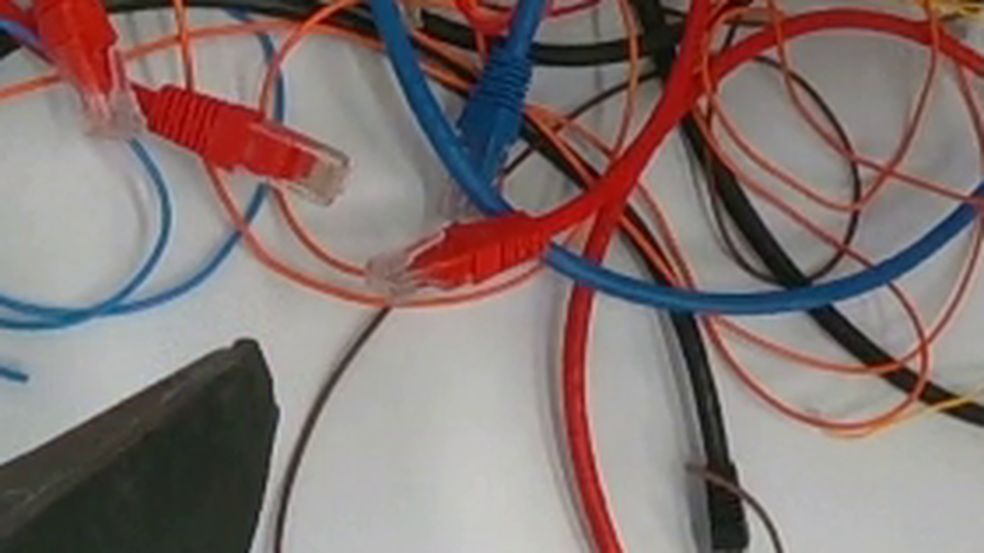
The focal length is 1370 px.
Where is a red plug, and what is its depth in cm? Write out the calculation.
Position in the image: (201, 124)
Edge pixels: (143, 107), (346, 174)
Size in the image = sqrt((346 - 143)^2 + (174 - 107)^2) = 214 px
Real size: about 4.6 cm
Depth = focal length * real size / size in the image = 1370 * 4.6 / 214 = 29.4 cm
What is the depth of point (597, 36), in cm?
37.0
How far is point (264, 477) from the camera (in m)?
0.147
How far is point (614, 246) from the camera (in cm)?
36.0
